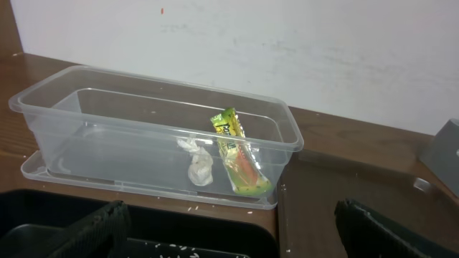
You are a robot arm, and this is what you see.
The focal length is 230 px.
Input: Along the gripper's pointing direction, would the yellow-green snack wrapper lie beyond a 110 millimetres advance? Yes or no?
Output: Yes.
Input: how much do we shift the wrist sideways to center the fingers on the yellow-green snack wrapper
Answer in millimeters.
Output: Best guess: 27 millimetres right.
